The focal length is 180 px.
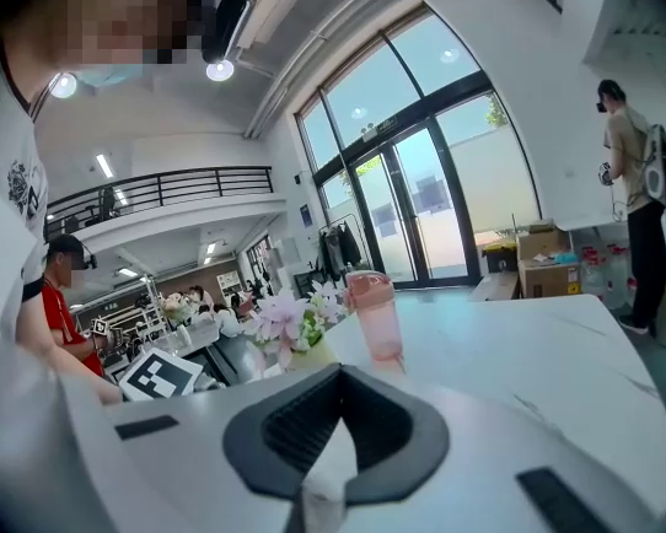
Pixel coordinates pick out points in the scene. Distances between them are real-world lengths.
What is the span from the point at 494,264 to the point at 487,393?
2.21m

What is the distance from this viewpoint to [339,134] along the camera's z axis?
3.07 meters

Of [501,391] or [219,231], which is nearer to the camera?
[501,391]

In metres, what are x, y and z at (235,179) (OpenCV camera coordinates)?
(-2.266, -2.015, 3.882)

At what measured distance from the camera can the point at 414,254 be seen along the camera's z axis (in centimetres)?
272.7

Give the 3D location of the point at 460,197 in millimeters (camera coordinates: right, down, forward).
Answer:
(1619, -918, 2022)

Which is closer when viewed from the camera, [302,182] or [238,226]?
[302,182]

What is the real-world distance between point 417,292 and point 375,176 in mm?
2002

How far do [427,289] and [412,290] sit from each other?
0.820 feet

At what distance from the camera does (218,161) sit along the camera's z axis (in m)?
3.63

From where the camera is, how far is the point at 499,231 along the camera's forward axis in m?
1.79

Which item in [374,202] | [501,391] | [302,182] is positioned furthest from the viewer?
[302,182]

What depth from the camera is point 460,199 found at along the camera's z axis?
6.671 feet

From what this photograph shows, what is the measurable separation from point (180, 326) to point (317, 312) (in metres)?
1.05

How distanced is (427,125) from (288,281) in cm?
407.4

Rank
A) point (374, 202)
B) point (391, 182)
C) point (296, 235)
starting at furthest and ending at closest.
point (296, 235) → point (374, 202) → point (391, 182)

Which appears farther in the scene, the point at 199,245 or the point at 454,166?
the point at 199,245

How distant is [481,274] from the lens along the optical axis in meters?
2.08

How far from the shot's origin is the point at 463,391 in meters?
0.20

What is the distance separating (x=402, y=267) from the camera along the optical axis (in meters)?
2.96

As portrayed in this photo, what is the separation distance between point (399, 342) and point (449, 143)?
2755mm

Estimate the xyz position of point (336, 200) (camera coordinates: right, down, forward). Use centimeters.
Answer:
(5.2, -131.0, 360.3)

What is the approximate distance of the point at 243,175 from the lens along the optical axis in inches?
158.36
